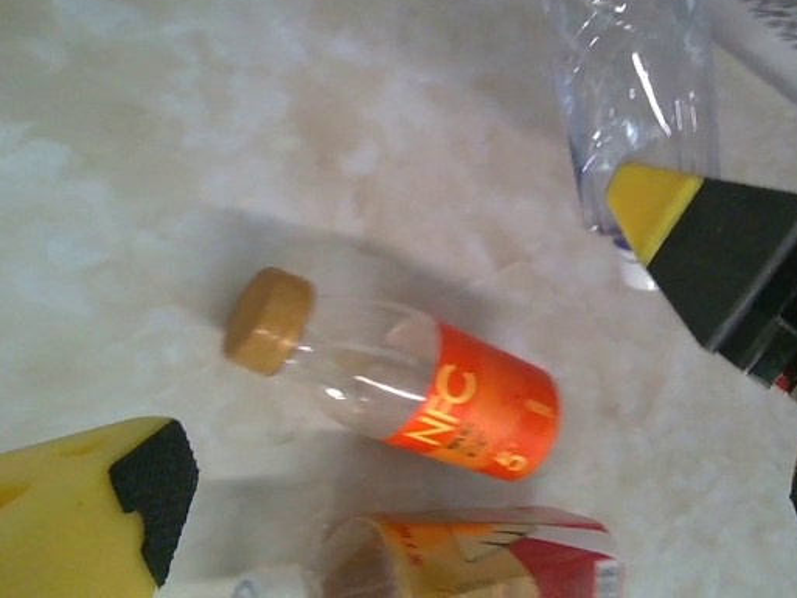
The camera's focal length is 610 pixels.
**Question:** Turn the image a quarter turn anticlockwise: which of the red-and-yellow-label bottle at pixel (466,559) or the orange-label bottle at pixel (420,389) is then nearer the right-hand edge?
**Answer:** The red-and-yellow-label bottle

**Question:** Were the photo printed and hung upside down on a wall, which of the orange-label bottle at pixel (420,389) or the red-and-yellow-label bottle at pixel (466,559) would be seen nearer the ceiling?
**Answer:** The red-and-yellow-label bottle

